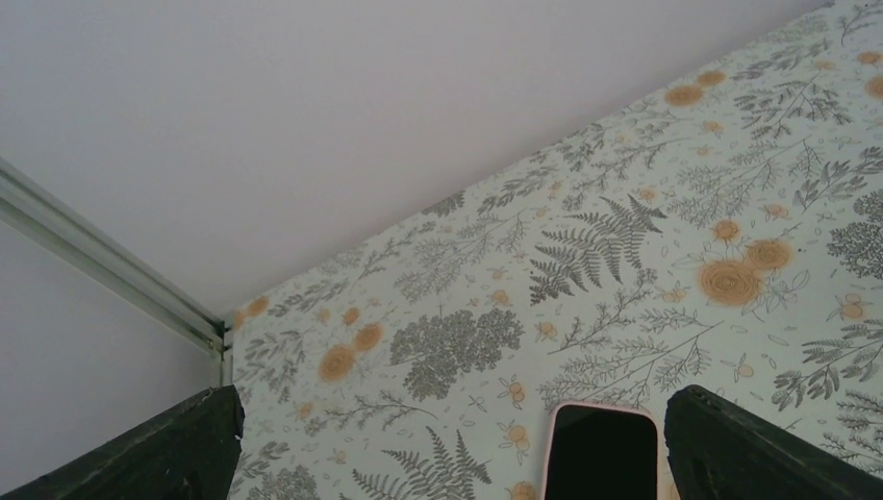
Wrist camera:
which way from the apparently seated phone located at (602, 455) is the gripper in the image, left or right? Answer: left
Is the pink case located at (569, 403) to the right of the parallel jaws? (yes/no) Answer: yes
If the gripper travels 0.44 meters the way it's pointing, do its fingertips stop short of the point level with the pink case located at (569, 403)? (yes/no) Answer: no
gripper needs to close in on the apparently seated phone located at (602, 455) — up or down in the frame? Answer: down
